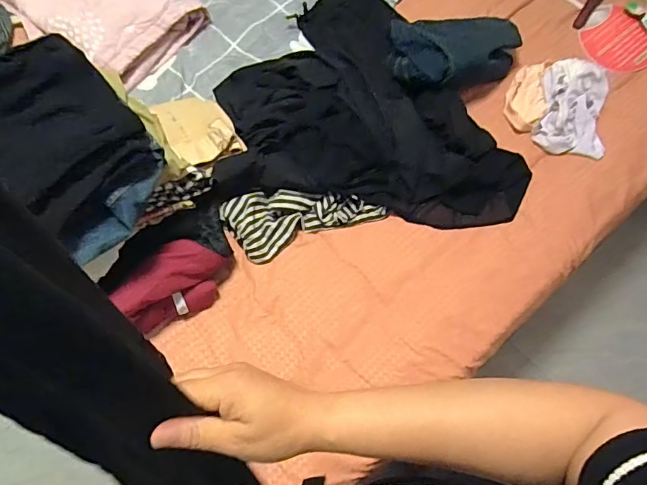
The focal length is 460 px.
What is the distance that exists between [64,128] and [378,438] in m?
0.64

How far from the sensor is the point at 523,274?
90.9 cm

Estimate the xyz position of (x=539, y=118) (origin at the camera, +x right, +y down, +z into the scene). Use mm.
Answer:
(489, -276, 1031)

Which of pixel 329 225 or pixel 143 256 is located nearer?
pixel 143 256

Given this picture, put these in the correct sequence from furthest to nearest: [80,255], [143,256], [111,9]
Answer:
[111,9] → [143,256] → [80,255]

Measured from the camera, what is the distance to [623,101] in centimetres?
109.4

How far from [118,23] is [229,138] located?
1.391 ft

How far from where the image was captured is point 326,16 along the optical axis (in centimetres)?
122.1

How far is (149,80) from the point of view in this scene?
1.17m

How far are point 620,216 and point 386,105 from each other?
0.57 metres

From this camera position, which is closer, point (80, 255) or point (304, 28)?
point (80, 255)

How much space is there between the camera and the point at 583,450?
0.922 ft

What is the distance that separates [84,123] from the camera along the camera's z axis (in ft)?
2.35

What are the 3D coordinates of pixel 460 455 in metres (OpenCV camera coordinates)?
(0.097, 0.151, 0.306)

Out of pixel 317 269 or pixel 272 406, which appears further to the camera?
pixel 317 269

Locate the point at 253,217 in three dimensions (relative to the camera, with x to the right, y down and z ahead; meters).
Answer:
(-0.139, -0.047, 0.955)

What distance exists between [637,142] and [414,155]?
1.756 feet

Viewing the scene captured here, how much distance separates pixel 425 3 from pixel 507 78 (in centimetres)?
33.0

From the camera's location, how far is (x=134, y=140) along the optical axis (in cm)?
74.1

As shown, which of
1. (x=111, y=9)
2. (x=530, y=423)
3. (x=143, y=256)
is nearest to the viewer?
(x=530, y=423)

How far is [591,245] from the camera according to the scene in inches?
36.67

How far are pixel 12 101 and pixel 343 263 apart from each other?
0.58m

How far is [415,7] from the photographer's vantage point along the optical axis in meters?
1.26
